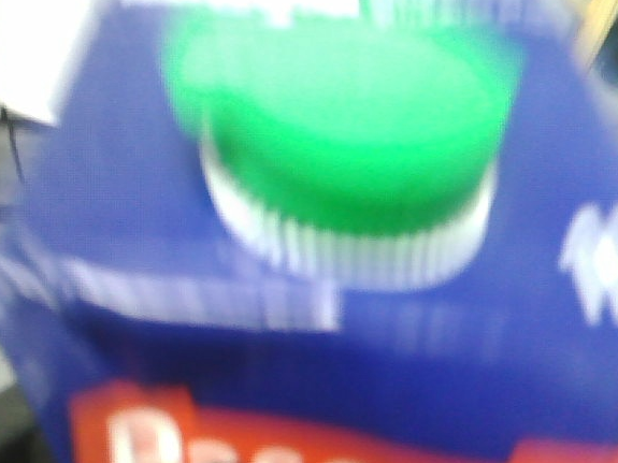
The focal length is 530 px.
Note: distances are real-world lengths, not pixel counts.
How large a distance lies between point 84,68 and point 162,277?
0.092 metres

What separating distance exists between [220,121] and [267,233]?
0.099 feet

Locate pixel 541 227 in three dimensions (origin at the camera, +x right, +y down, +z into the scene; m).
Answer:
(0.047, -0.001, 0.108)

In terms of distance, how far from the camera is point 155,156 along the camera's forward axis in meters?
0.115

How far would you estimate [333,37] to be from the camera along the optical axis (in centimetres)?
13.5

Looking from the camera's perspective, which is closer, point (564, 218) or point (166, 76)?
point (564, 218)

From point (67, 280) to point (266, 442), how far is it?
0.040 metres

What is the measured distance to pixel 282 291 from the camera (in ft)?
0.276

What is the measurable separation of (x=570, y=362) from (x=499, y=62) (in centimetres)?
10.8

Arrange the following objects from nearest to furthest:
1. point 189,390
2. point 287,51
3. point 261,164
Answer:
point 189,390 → point 261,164 → point 287,51

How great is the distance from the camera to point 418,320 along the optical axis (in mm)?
83

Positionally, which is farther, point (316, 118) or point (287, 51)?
point (287, 51)

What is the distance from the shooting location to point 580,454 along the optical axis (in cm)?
7.9

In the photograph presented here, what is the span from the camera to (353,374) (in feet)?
0.255

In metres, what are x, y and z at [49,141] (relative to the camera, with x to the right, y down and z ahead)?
(-0.058, -0.020, 0.117)

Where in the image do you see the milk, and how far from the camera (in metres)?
(310,345), 0.078 metres

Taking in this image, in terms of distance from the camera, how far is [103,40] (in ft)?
0.531

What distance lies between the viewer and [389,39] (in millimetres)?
133
